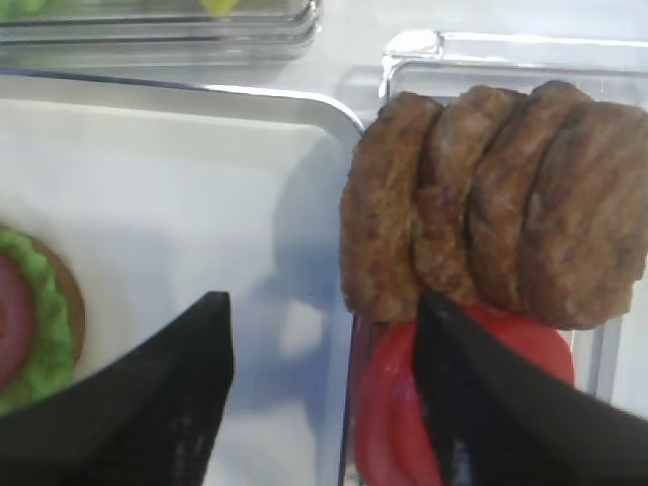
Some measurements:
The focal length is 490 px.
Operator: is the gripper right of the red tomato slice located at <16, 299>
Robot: yep
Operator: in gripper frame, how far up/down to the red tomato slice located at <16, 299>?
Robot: In the end effector's frame, the vertical correction needed to align with the red tomato slice located at <16, 299> is 38 mm down.
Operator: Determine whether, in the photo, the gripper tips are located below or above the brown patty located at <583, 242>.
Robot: The gripper tips appear below the brown patty located at <583, 242> in the photo.
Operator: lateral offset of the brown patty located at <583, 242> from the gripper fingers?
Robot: In the left-right direction, the brown patty located at <583, 242> is displaced from the claw by 88 mm to the right.
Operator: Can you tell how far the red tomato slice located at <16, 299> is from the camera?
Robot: The red tomato slice located at <16, 299> is at a depth of 213 mm.
